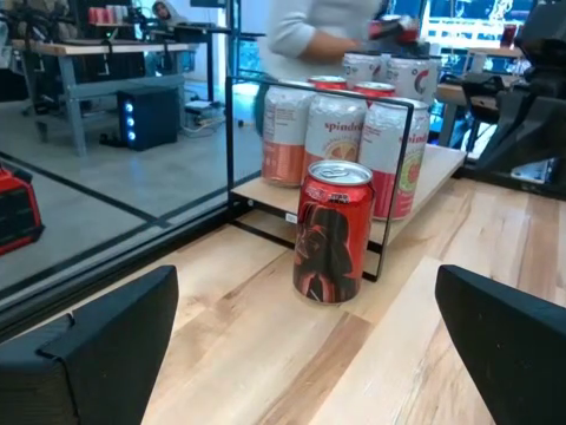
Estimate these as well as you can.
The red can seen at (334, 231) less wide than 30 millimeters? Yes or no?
no
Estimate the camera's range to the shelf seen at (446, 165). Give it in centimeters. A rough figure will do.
60 centimeters
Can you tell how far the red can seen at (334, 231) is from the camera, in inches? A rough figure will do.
12 inches
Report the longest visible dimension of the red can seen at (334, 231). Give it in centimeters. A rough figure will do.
13 centimeters
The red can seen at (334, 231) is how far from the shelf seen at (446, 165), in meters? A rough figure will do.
0.37 meters
